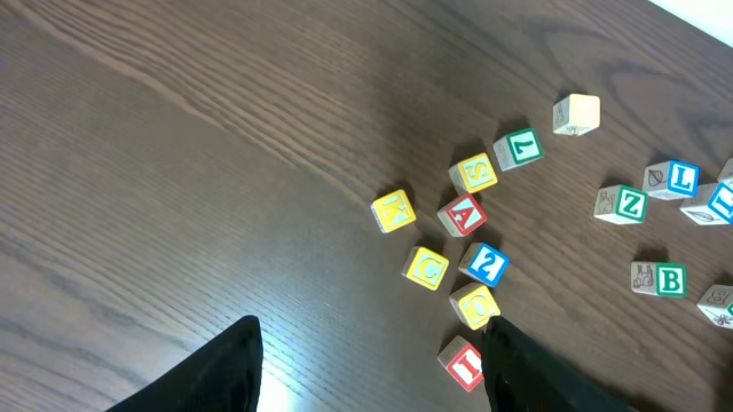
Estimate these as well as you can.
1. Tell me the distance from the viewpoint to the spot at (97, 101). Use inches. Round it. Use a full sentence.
From the lens, the spot at (97, 101) is about 14 in away.
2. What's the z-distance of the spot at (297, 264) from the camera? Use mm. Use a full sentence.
The spot at (297, 264) lies at roughly 347 mm from the camera.
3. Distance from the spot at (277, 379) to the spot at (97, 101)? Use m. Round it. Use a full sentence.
The estimated distance from the spot at (277, 379) to the spot at (97, 101) is 0.31 m.
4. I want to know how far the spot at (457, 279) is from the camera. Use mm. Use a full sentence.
From the lens, the spot at (457, 279) is about 358 mm away.
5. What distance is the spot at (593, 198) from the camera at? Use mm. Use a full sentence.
From where the picture was taken, the spot at (593, 198) is about 377 mm away.
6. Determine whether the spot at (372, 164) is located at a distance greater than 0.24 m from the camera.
Yes
